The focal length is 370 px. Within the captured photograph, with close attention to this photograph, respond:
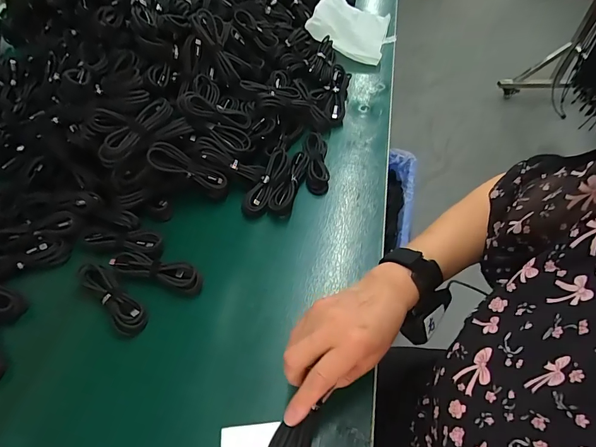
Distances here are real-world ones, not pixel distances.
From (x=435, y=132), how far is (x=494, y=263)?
5.252 ft

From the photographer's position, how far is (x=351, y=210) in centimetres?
52.6

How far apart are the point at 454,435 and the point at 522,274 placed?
0.123 metres

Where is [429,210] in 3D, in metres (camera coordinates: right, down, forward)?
(0.556, -0.054, 1.545)

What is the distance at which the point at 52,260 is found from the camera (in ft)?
1.577

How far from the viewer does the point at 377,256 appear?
18.87 inches

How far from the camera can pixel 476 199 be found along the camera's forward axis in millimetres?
409

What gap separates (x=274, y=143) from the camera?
600mm

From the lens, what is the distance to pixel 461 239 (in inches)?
15.99

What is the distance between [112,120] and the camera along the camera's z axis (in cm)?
48.3

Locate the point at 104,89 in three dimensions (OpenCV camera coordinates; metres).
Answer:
(-0.262, -0.182, 0.498)

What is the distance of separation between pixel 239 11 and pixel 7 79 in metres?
0.446

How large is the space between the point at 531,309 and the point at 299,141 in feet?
1.425

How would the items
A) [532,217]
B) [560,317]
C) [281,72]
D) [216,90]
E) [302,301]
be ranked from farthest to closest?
[281,72] > [216,90] > [302,301] > [532,217] > [560,317]

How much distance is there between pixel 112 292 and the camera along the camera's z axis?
0.443 meters

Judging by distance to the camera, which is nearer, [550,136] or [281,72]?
[281,72]

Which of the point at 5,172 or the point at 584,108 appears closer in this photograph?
the point at 5,172

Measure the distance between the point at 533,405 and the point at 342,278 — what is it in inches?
10.49

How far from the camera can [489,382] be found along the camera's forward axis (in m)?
0.243

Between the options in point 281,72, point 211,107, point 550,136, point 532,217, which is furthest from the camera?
point 550,136

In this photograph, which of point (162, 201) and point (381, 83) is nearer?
point (162, 201)

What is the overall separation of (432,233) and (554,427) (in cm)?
23.8

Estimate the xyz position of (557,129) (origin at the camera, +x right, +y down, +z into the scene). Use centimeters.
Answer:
(122.2, -44.0, 172.4)
